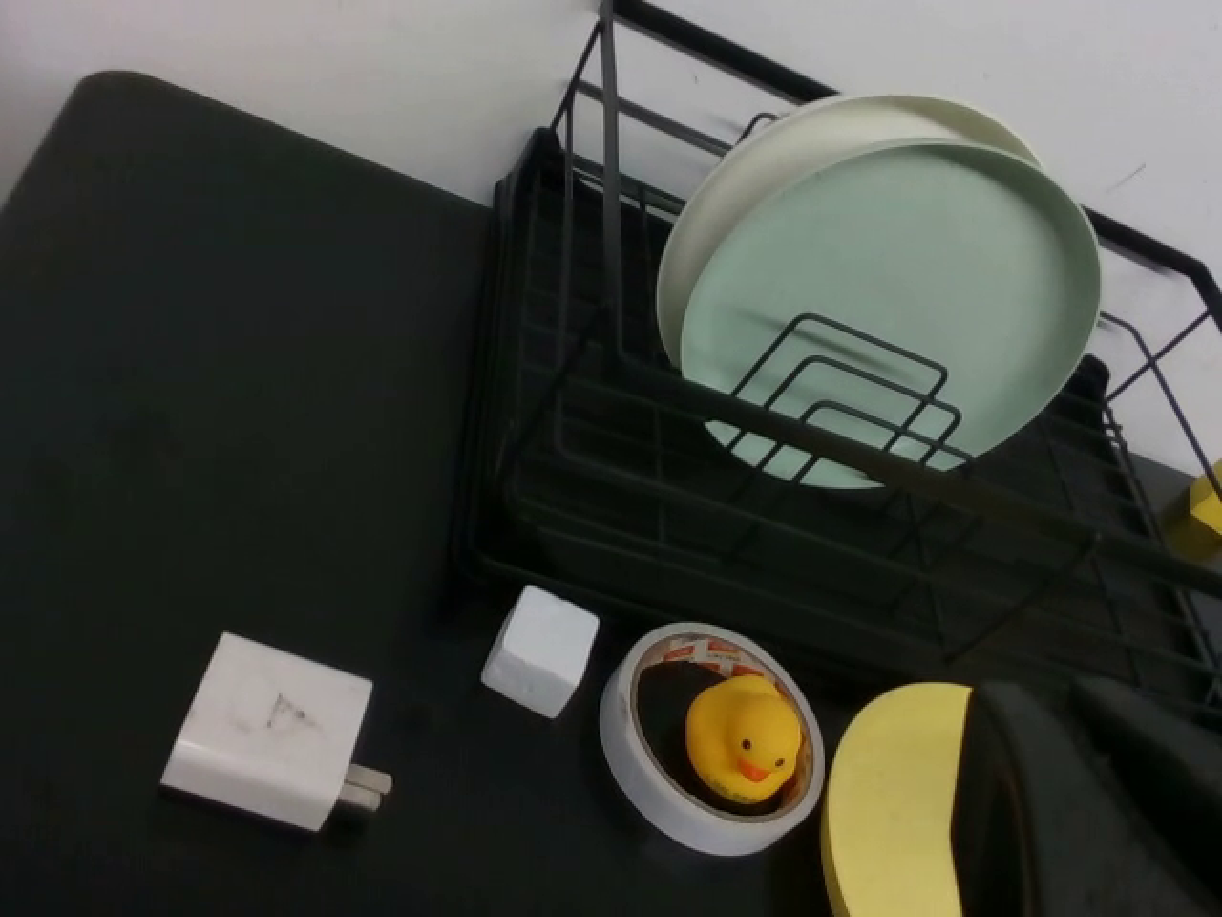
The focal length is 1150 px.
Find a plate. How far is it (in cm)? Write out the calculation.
Position in the image: (944, 249)
Edges: (737, 226), (1082, 351)
Apparent size = √((1082 − 737)² + (351 − 226)²) = 367 px
Actual size ≈ 17.5 cm
Depth = focal length × actual size ÷ apparent size = 1150 × 17.5 ÷ 367 = 54.8 cm
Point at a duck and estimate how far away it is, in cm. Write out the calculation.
Position in the image: (745, 726)
Edges: (699, 694), (786, 780)
Apparent size = √((786 − 699)² + (780 − 694)²) = 122 px
Actual size ≈ 4.7 cm
Depth = focal length × actual size ÷ apparent size = 1150 × 4.7 ÷ 122 = 44.3 cm
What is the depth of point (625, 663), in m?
0.46
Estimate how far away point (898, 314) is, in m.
0.54
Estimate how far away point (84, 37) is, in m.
0.65
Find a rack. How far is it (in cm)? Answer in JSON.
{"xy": [1024, 564], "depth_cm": 62.3}
